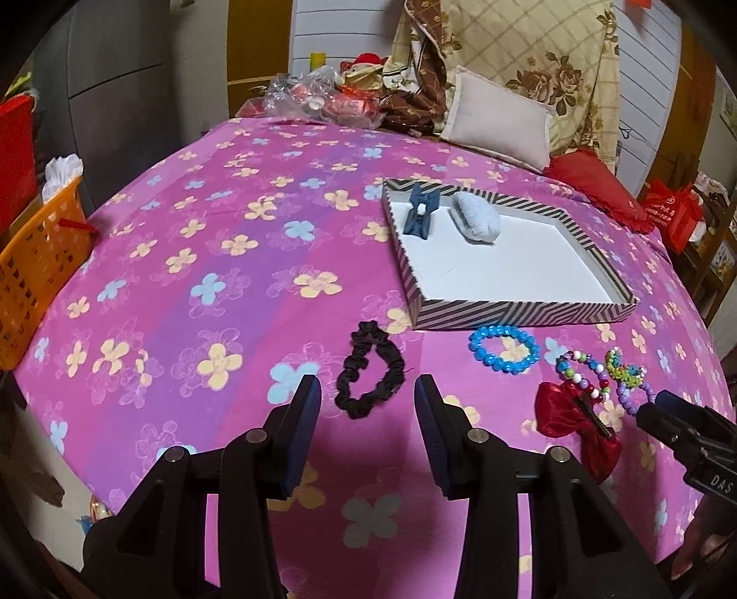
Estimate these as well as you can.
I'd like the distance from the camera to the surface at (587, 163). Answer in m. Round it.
It's roughly 0.64 meters from the lens.
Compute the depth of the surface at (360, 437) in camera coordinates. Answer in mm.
About 174 millimeters from the camera.
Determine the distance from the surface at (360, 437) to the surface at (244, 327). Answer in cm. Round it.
roughly 13 centimeters
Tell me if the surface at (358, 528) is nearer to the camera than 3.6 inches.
No
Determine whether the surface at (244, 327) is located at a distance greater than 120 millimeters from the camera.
Yes
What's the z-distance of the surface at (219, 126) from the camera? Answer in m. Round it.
Depth: 0.57 meters.
